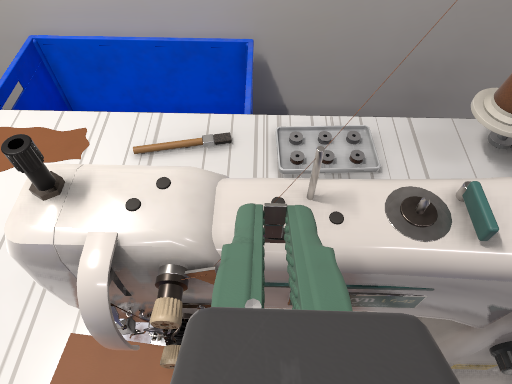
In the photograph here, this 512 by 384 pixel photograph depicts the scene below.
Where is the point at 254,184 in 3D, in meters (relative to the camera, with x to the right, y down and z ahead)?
(-0.001, -0.005, 0.238)

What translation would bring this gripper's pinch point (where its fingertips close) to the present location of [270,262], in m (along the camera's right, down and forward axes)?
(0.000, 0.028, 0.048)

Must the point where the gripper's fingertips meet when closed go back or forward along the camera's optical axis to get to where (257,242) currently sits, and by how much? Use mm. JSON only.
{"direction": "back", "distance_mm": 36}

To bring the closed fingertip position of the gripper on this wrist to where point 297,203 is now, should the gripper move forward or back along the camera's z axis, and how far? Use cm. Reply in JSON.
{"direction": "forward", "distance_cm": 6.2}

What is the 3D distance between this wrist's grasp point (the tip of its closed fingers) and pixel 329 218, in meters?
0.07

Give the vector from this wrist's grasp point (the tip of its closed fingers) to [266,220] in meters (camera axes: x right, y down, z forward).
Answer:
(-0.004, -0.001, -0.003)

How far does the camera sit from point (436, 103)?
1194 millimetres

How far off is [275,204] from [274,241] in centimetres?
2.6

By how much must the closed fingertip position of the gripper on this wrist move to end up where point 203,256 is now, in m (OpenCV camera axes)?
(-0.038, 0.023, 0.043)

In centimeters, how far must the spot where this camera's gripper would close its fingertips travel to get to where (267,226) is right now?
0.4

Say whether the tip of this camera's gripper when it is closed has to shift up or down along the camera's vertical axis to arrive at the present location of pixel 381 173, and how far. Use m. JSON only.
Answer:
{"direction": "up", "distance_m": 0.041}

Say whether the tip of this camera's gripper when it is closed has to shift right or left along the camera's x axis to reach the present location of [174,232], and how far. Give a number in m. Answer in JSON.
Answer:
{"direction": "left", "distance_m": 0.054}

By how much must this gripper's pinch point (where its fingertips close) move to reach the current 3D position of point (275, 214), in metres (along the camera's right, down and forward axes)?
(0.000, -0.003, -0.006)

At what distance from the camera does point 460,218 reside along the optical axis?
8.82 inches

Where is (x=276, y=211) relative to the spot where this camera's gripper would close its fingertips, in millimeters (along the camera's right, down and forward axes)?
(1, -5, -8)

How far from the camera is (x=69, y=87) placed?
1.11 metres

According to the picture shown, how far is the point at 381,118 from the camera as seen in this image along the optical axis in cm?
62.0

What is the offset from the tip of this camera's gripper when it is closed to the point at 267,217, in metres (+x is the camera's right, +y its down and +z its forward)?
(-0.003, -0.002, -0.005)
